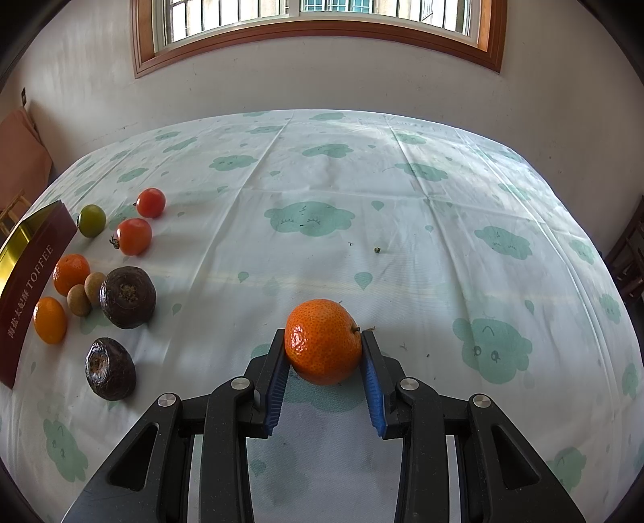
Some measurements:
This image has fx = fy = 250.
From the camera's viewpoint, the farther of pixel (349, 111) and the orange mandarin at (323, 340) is pixel (349, 111).
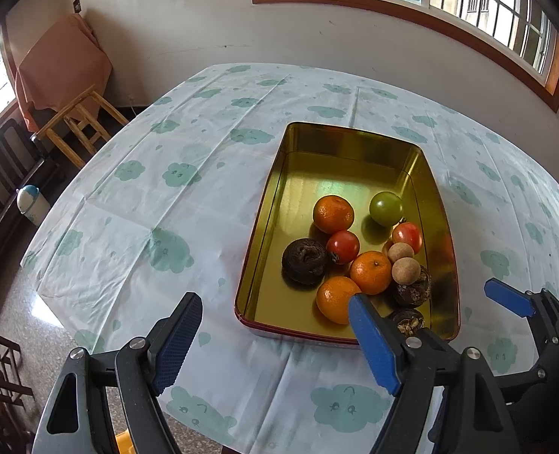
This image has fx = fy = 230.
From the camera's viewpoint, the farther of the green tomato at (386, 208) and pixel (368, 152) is pixel (368, 152).
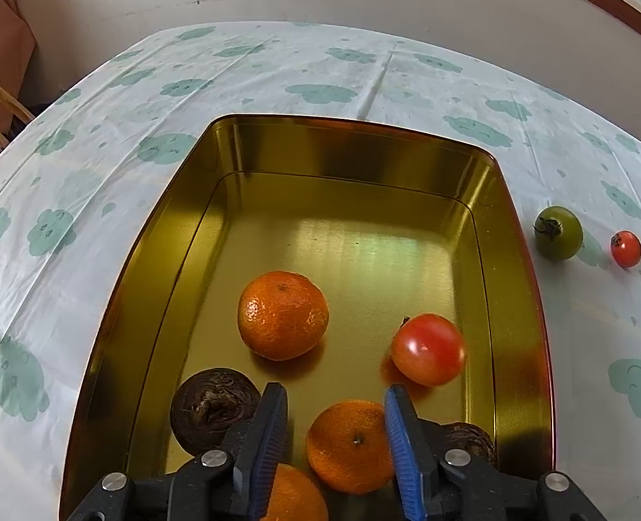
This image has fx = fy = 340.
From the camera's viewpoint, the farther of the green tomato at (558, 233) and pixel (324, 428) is the green tomato at (558, 233).
